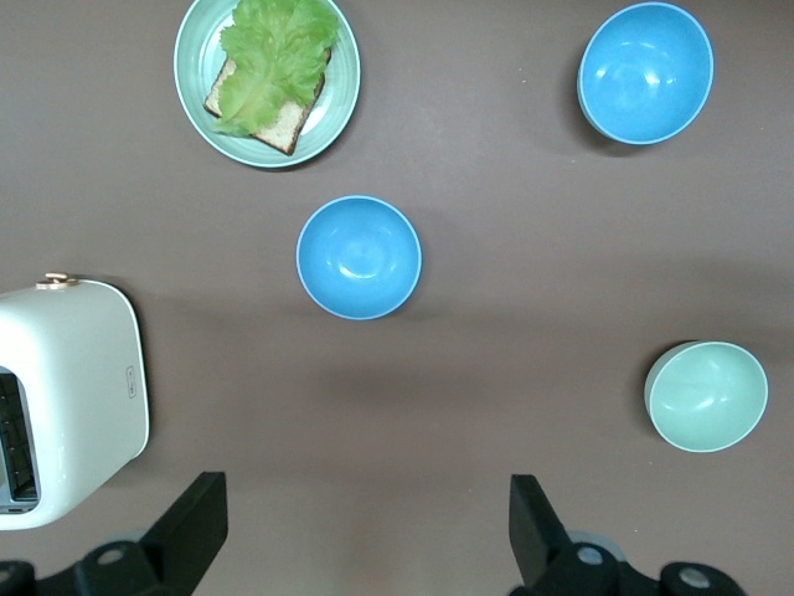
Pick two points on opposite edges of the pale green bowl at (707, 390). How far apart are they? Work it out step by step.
True span ≈ 13.1 cm
Opposite edges: (706, 342), (706, 451)
Apparent span = 451 − 342 = 109 px
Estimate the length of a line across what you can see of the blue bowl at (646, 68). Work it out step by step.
True span ≈ 13.5 cm
Opposite edges: (578, 73), (712, 73)
Apparent span = 712 − 578 = 134 px
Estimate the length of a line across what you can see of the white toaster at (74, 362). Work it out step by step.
True span ≈ 24.7 cm
Opposite edges: (74, 279), (74, 507)
Apparent span = 507 − 279 = 228 px
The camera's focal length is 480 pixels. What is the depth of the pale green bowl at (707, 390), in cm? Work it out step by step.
Distance = focal length × true span / apparent span = 480 × 13.1 / 109 = 57.7 cm
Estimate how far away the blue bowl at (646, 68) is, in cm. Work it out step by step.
Distance = focal length × true span / apparent span = 480 × 13.5 / 134 = 48.4 cm
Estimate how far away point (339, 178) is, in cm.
55.4
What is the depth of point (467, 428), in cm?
60.9
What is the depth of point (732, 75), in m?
0.525
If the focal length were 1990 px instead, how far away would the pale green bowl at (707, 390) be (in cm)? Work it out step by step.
Distance = focal length × true span / apparent span = 1990 × 13.1 / 109 = 239.2 cm
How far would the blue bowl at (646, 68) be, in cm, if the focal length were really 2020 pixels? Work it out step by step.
Distance = focal length × true span / apparent span = 2020 × 13.5 / 134 = 203.5 cm
